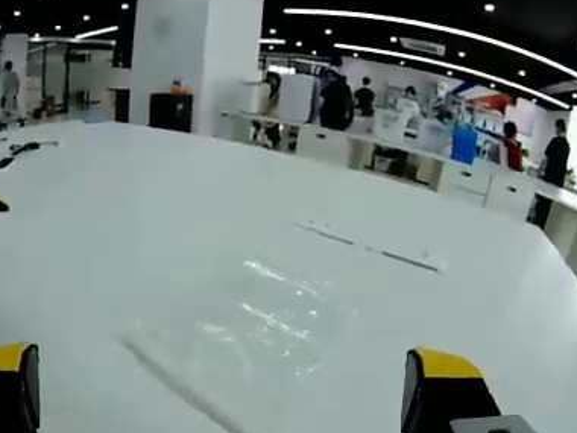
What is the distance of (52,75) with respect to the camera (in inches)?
179.32

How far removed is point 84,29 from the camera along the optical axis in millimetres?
4458

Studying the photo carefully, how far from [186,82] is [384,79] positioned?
15.560ft

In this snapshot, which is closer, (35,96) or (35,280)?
(35,280)

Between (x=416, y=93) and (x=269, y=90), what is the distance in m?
4.515

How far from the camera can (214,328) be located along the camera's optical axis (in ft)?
1.059

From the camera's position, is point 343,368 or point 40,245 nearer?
point 343,368

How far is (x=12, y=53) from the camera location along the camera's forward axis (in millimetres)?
3731

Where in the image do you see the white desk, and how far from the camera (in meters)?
(113,233), 0.462 meters

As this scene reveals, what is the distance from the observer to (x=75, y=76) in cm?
503.5

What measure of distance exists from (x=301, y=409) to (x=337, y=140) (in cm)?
237.5

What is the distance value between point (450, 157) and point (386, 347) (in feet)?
7.855

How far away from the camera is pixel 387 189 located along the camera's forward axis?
102.1 centimetres

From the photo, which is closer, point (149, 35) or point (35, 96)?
point (149, 35)

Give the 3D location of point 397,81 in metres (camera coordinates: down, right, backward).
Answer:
(-2.691, 2.357, -5.945)

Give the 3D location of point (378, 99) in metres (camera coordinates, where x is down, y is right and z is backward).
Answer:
(-2.328, 1.940, -6.104)

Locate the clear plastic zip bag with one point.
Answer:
(242, 342)

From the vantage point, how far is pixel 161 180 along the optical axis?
0.748 metres

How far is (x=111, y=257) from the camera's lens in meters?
0.396
